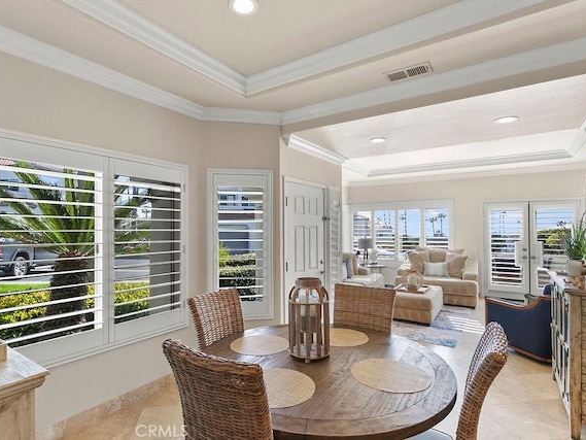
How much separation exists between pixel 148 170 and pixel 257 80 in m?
1.18

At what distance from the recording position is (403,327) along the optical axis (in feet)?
15.8

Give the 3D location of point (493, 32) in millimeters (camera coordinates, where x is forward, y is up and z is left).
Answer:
(2068, 1136, -1216)

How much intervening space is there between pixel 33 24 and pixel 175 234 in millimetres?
1752

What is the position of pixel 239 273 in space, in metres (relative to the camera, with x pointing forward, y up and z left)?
(3.39, -0.54, 0.54)

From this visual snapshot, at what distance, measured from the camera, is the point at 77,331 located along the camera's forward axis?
2354mm

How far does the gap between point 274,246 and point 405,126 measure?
5.99ft

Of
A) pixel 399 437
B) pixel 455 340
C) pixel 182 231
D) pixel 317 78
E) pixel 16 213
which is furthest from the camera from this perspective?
pixel 455 340

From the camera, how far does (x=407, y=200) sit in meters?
7.88

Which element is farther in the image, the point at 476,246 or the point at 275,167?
the point at 476,246

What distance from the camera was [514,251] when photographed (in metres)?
6.69

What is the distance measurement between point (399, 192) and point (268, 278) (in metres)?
5.49

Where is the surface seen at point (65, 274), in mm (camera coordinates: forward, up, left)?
(2278, -376, 1567)

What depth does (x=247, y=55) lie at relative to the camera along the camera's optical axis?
2.40m

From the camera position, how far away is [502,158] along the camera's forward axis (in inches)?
238

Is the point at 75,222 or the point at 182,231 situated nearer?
the point at 75,222

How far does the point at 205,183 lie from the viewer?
3.30 metres

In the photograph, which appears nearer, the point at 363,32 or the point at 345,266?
the point at 363,32

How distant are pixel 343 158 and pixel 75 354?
3.84m

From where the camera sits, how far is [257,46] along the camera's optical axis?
7.51ft

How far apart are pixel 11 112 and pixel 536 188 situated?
7854 millimetres

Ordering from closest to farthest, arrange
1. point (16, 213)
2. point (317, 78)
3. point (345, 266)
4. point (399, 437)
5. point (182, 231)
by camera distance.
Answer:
point (399, 437) → point (16, 213) → point (317, 78) → point (182, 231) → point (345, 266)

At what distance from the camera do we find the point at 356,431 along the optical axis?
1.11 metres
